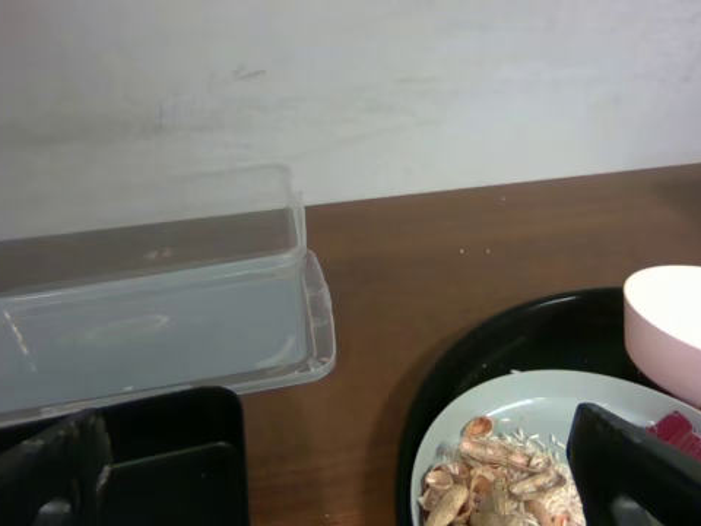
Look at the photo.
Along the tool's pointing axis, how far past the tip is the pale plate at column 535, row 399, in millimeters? That'd be 161 millimeters.
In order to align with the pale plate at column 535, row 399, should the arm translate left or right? For the pale plate at column 535, row 399, it's right.
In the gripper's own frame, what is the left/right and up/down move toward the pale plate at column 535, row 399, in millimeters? It's 122 millimeters right and 137 millimeters down.
